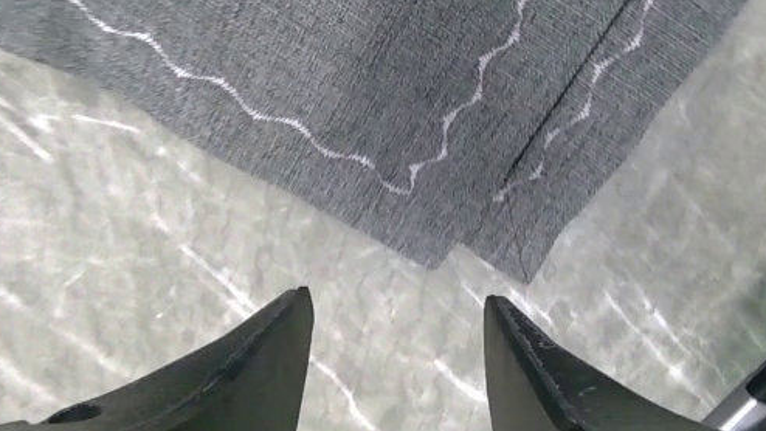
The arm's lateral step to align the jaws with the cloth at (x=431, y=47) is 0.8 centimeters right.
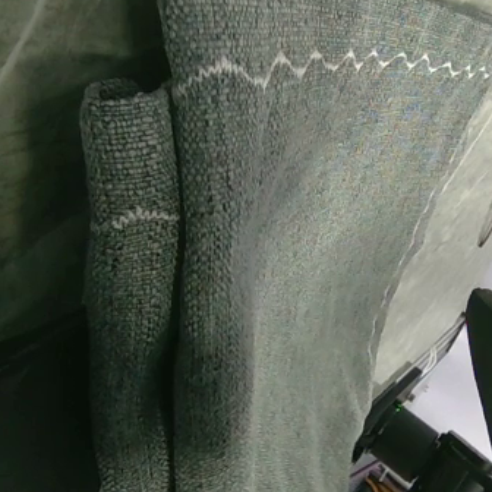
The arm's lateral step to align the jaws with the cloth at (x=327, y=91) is 0.6 centimeters right.
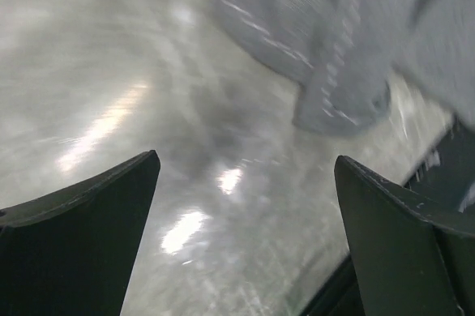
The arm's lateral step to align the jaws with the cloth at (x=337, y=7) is 7.7 centimeters right.
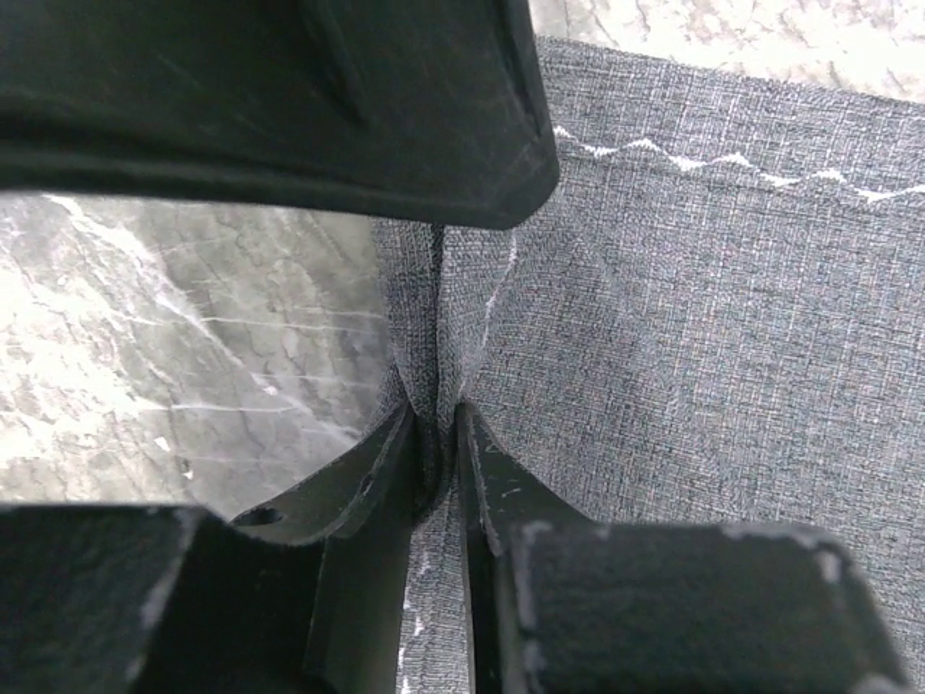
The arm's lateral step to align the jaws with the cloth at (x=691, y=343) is 6.6 centimeters right.
